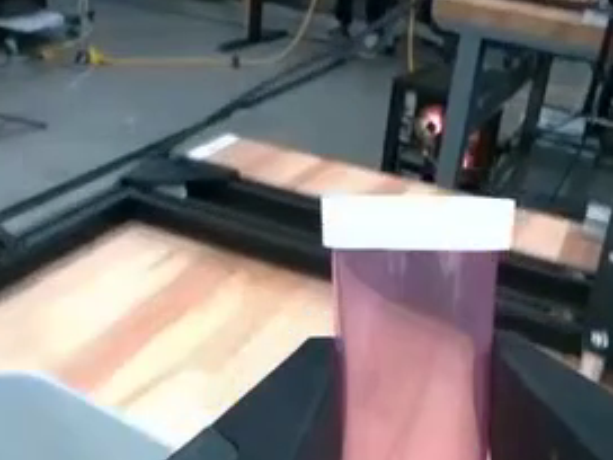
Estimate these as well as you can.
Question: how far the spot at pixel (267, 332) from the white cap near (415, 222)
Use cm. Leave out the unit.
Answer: 30.7

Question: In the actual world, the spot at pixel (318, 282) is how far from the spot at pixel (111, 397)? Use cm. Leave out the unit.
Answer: 14.7

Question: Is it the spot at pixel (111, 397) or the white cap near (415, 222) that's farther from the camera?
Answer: spot at pixel (111, 397)

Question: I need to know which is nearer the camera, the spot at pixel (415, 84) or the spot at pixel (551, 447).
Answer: spot at pixel (551, 447)

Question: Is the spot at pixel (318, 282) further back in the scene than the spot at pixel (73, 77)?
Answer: no

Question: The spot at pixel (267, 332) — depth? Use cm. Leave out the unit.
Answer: 39.3

